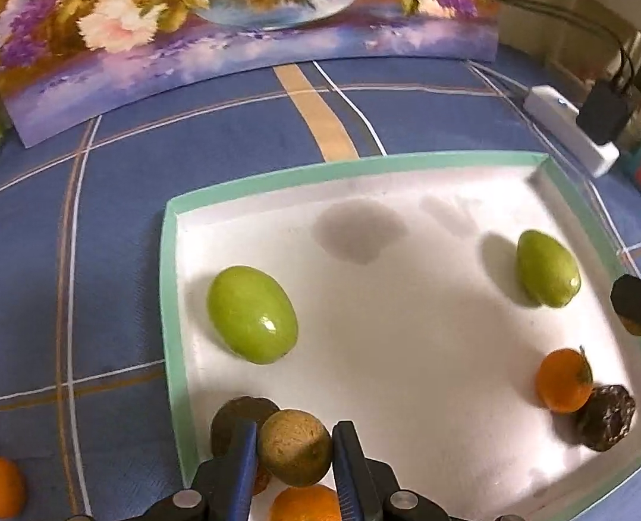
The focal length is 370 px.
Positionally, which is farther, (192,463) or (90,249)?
(90,249)

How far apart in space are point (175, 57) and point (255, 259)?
10.36 inches

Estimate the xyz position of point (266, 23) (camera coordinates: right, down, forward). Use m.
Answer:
(-0.049, -0.255, 0.324)

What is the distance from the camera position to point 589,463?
15.3 centimetres

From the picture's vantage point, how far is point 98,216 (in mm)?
239

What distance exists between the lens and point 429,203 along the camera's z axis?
0.819 feet

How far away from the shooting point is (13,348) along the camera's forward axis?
181 millimetres

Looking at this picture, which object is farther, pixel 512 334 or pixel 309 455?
pixel 512 334

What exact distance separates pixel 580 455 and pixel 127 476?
26.4cm

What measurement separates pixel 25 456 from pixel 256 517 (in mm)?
152

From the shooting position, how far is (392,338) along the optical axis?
0.633 feet

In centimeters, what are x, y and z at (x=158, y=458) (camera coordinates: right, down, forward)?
(-8.3, 9.9, 15.3)

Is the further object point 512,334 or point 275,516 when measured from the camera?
point 512,334

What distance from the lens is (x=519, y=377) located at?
7.18 inches

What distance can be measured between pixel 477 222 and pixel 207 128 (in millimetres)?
228

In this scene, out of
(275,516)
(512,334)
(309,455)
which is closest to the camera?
(309,455)

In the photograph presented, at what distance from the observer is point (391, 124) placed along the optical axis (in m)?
0.29

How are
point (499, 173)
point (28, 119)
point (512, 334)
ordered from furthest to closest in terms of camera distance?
point (28, 119)
point (499, 173)
point (512, 334)

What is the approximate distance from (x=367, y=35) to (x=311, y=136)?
0.19m

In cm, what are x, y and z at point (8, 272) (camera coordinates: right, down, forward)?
(-24.6, -0.5, 21.3)

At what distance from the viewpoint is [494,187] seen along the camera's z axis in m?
0.27

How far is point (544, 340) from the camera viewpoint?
0.20 meters

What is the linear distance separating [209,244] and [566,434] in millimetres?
252
